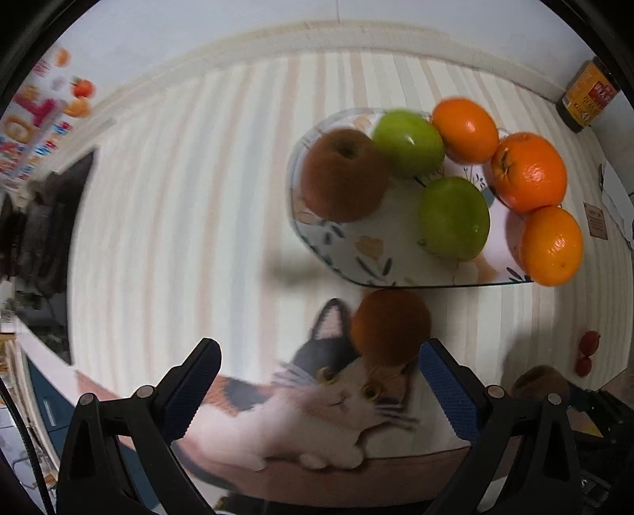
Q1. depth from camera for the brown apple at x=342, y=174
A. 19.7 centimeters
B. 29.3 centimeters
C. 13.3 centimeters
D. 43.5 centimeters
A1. C. 13.3 centimeters

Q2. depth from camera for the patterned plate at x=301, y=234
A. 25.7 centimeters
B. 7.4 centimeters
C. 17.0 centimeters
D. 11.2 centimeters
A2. C. 17.0 centimeters

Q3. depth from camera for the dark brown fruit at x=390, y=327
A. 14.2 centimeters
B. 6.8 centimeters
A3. A. 14.2 centimeters

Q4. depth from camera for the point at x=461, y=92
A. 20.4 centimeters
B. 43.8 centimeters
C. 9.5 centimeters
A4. A. 20.4 centimeters

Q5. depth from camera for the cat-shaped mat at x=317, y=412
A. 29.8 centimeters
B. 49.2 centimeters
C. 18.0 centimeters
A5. C. 18.0 centimeters

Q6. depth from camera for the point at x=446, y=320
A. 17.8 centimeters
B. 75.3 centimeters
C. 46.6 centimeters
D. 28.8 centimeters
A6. A. 17.8 centimeters

